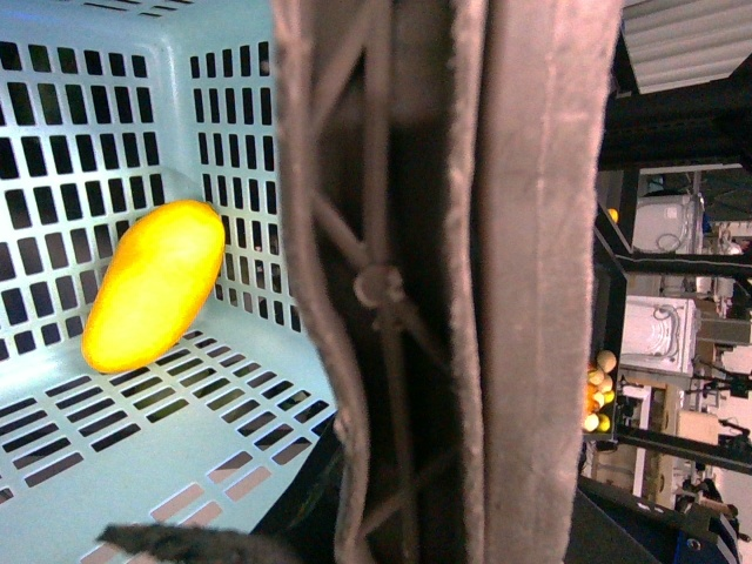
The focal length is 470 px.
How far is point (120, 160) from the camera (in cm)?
28.6
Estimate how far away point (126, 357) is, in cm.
27.6
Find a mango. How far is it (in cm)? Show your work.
Location: (154, 283)
Endpoints: (100, 371), (205, 202)
Span in pixels = √((205 − 100)² + (371 − 202)²) = 199 px
Physical span ≈ 12.0 cm
Distance = focal length × physical span ÷ span in pixels = 470 × 12.0 ÷ 199 = 28.3 cm
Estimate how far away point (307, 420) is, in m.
0.268
